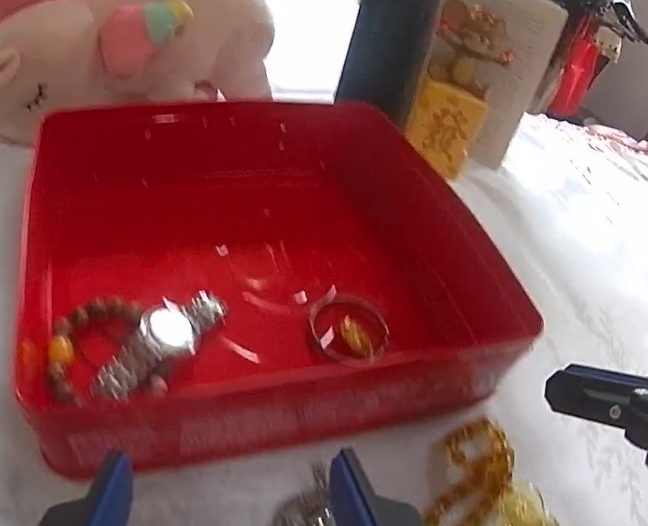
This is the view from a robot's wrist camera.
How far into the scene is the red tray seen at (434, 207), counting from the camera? 32.3 cm
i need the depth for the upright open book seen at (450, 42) 41.6 cm
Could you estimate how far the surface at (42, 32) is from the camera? 28.4 cm
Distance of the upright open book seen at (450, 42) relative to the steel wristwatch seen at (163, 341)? 37.4 cm
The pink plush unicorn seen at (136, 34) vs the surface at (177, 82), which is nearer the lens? The pink plush unicorn seen at (136, 34)
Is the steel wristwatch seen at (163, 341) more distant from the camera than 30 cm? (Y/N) N
